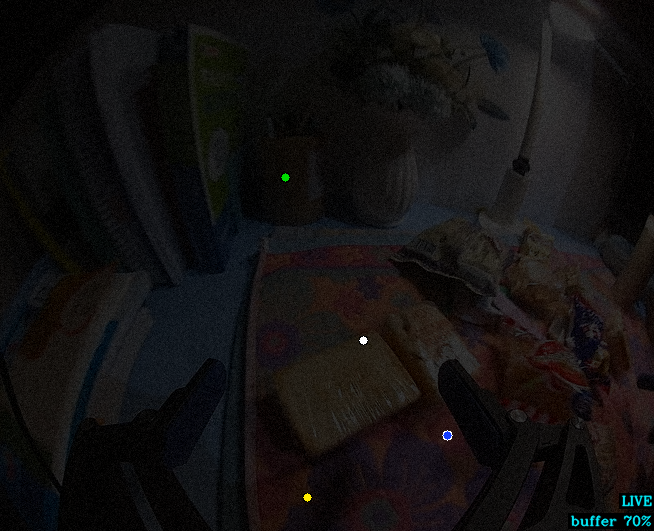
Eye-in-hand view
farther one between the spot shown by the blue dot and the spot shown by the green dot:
spot shown by the green dot
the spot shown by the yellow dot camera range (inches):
4.4
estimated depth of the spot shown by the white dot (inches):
6.3
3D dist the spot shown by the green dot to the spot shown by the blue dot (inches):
12.5
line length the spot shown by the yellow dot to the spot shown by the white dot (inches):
4.3
